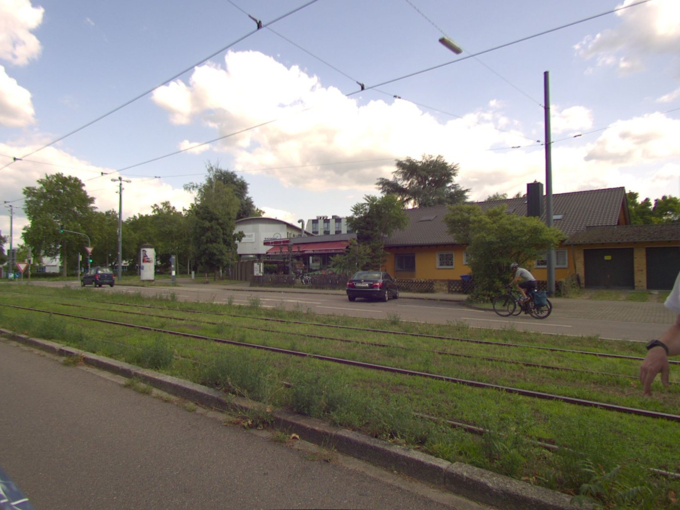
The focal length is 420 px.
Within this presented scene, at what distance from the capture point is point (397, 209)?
110ft

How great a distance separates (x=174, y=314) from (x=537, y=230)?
1377cm

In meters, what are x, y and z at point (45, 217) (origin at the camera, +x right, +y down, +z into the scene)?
(-48.72, -6.07, 68.06)

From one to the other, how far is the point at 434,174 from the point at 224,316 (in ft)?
172

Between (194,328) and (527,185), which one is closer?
(194,328)

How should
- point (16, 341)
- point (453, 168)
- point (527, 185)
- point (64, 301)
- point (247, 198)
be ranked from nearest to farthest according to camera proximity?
point (16, 341) < point (64, 301) < point (527, 185) < point (453, 168) < point (247, 198)

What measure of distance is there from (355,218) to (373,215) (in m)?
1.58

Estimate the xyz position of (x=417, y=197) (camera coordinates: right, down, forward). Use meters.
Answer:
(10.69, -7.73, 58.92)

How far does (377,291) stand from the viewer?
19110 mm

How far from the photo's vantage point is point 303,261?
1710 inches

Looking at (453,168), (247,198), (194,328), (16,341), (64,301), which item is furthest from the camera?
(247,198)

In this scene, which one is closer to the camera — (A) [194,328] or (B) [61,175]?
(A) [194,328]

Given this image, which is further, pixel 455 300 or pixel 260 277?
pixel 260 277

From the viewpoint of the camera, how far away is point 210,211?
143 ft

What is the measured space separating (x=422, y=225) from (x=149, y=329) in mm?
30806

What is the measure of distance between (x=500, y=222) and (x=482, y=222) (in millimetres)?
910

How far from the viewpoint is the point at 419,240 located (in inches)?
1364

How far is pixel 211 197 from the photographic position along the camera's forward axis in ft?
158

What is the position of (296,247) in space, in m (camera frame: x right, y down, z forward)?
(-3.84, -0.60, 37.49)

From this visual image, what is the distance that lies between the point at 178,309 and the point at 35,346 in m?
7.97

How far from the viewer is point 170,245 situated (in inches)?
2680

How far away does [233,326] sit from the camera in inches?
416

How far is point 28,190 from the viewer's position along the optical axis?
70436 mm
